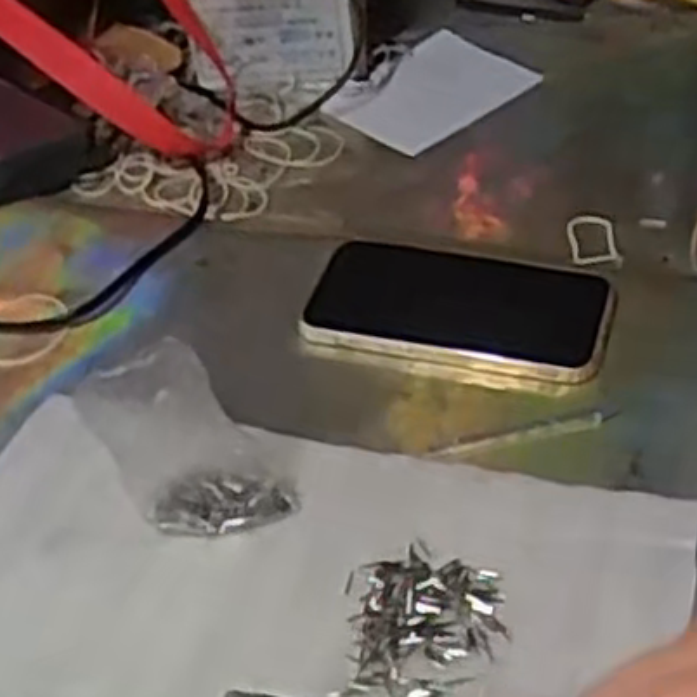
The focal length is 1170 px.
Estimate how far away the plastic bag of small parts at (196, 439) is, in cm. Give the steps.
Edge pixels: (135, 354), (246, 531)
Real size parallel to the image plane ≈ 8.4 cm
Apparent size = sqrt((246 - 135)^2 + (531 - 354)^2) = 209 px
Distance = focal length * real size / apparent size = 1170 * 8.4 / 209 = 47.0 cm
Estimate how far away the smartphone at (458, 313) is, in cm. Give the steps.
Edge pixels: (313, 289), (607, 334)
Real size parallel to the image plane ≈ 15.0 cm
Apparent size = sqrt((607 - 313)^2 + (334 - 289)^2) = 297 px
Distance = focal length * real size / apparent size = 1170 * 15.0 / 297 = 59.1 cm
